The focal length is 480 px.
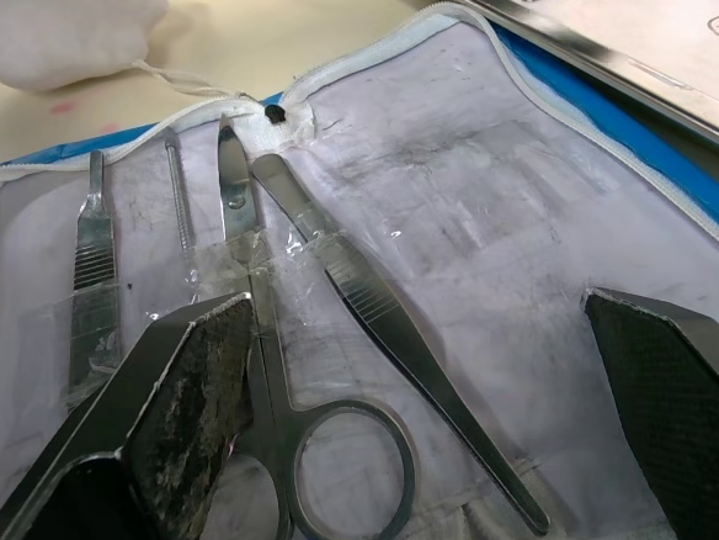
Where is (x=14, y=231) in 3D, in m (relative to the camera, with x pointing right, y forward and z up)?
(-0.101, 0.143, 0.011)

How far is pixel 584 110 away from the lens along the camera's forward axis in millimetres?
145

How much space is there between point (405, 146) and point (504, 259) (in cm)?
5.1

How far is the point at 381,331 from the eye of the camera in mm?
105

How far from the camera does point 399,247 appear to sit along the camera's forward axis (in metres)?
0.120

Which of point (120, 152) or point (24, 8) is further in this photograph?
point (24, 8)

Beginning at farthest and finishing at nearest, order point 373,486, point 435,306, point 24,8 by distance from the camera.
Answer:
point 24,8 → point 435,306 → point 373,486

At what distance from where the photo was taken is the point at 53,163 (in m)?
0.152

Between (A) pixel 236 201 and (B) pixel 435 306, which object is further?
(A) pixel 236 201

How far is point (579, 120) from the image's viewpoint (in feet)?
0.473

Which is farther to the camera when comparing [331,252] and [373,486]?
[331,252]

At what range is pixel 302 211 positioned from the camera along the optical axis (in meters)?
0.130

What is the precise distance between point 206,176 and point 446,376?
94 mm

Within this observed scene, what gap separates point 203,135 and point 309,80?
1.63 inches

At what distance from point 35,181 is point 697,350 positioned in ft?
0.581

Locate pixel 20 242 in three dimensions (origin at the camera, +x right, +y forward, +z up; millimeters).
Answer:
(-97, 139, 8)

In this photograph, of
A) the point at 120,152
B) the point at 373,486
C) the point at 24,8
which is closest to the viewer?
the point at 373,486

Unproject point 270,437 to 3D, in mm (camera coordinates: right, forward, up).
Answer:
(-17, 93, -32)

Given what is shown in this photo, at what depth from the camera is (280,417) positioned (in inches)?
3.74

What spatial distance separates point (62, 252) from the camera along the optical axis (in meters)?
0.132

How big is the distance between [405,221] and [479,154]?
0.034m

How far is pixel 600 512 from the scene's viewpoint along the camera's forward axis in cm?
7.9
